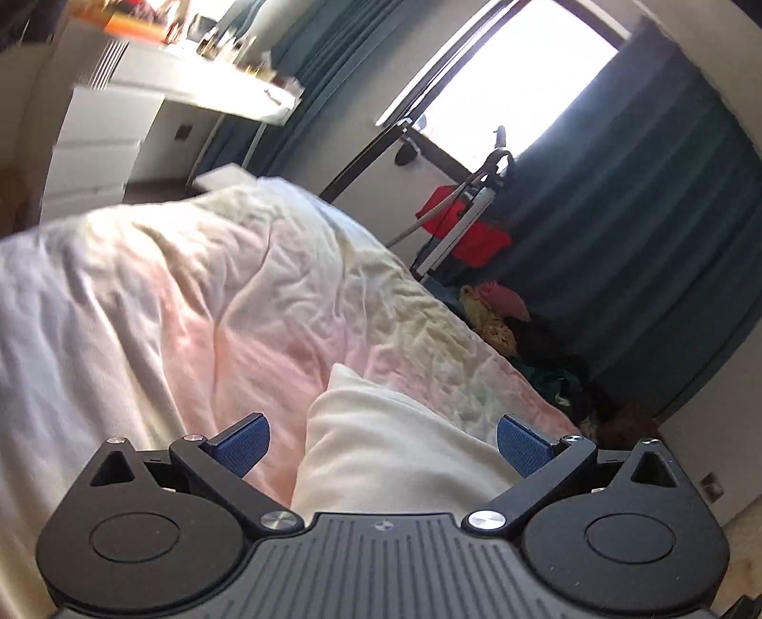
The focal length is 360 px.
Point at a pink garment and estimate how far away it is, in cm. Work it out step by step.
Pixel: (501, 299)
Edges: (483, 282), (525, 321)
Span in pixels = √((525 - 483)² + (321 - 282)²) = 57 px
Real span ≈ 25.8 cm
Depth = focal length × real span / span in pixels = 360 × 25.8 / 57 = 162.9 cm
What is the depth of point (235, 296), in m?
0.337
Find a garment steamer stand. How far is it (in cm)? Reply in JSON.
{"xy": [485, 181], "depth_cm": 110.9}
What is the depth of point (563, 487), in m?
0.072
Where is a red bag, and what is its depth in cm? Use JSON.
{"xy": [480, 244], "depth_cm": 131.3}
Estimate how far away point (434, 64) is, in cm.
156.9
